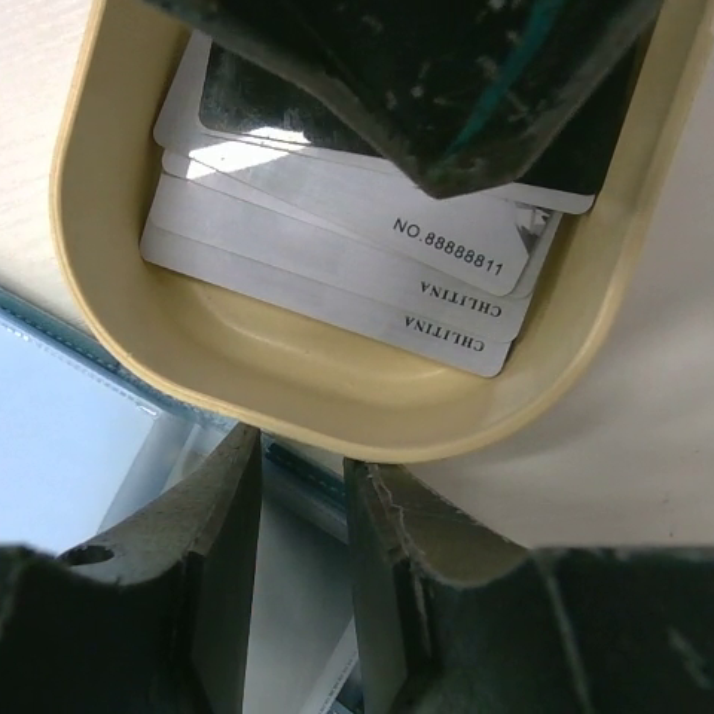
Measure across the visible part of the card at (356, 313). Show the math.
Actual size: about 8.5 cm
Endpoints: (142, 243), (504, 362)
Size in the image = sqrt((504 - 142)^2 + (362 - 243)^2) = 381 px
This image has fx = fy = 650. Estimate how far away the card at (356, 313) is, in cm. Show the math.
Depth = focal length * actual size / size in the image = 650 * 8.5 / 381 = 14.5 cm
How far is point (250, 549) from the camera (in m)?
0.116
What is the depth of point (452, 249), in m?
0.136
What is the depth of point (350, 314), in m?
0.143
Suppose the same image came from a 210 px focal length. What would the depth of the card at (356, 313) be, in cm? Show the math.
Depth = focal length * actual size / size in the image = 210 * 8.5 / 381 = 4.7 cm
